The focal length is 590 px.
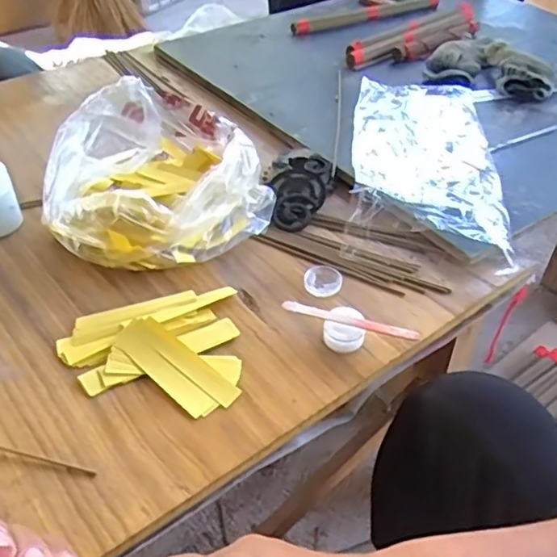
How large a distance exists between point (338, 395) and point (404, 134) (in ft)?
1.215

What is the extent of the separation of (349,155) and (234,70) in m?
0.336

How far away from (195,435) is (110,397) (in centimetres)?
8.1

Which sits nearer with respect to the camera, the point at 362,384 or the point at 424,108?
the point at 362,384

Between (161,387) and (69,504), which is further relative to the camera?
(161,387)

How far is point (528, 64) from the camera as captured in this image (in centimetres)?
84.2

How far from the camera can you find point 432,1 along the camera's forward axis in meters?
1.099

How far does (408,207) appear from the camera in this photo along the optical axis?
622 millimetres

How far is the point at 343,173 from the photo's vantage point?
70.2 centimetres

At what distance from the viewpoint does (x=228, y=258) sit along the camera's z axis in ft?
2.011

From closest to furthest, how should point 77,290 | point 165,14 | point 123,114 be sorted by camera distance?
1. point 77,290
2. point 123,114
3. point 165,14

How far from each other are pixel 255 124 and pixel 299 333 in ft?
1.275

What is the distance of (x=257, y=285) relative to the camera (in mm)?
590

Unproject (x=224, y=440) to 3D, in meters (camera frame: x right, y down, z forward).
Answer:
(-0.043, 0.127, 0.462)

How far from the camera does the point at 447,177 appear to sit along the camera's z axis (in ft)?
2.130

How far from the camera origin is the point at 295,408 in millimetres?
484

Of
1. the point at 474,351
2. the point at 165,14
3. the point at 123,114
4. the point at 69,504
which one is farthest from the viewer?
the point at 165,14

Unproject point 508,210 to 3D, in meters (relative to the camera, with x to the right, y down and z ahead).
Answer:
(0.249, -0.074, 0.637)

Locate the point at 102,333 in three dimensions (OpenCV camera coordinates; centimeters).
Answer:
(-15.8, 5.0, 53.0)

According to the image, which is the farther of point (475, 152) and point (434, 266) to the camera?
point (475, 152)

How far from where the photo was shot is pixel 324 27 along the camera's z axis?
1.013 meters

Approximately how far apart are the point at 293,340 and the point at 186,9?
2079 millimetres

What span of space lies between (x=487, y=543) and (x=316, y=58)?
0.842m
